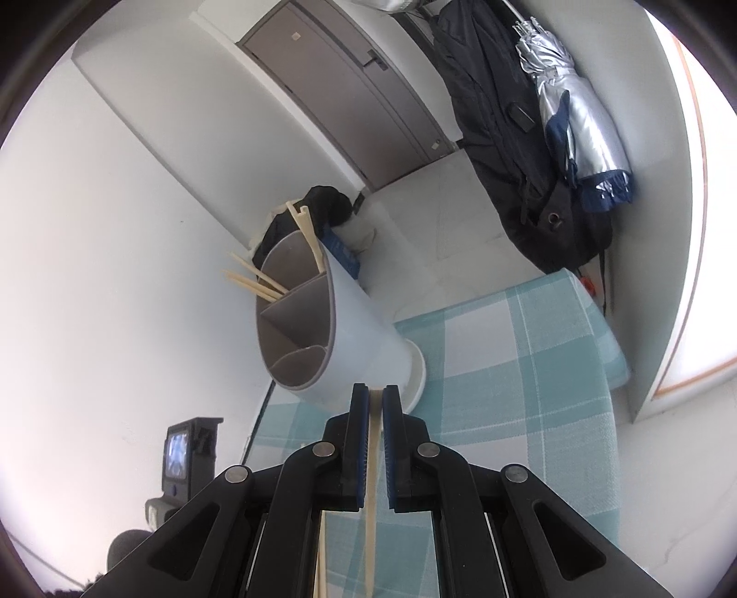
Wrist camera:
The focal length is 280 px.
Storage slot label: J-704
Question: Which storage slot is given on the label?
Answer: The storage slot is J-704.

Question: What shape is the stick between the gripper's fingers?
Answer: It is long, thin and straight.

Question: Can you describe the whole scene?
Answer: A black two-fingered gripper holds a thin wooden stick above a table with a checked cloth. A pale divided container with more sticks stands on the table. Behind it are a closed door, a pale floor and dark items hanging by a wall.

Question: The silver umbrella at 576,115 further away than the spot at 304,90? True or false?
Answer: False

Question: Would the point at 507,138 be more than 400 mm from the camera in this shot? True or false?
Answer: False

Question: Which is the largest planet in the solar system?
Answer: Jupiter

Question: closer to camera: the spot at 263,392 or the holder at 350,331?
Answer: The holder at 350,331

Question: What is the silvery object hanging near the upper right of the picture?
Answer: A folded umbrella

Question: From where this photo was taken, how far away is the grey door at 350,92?
Answer: Roughly 1731 mm

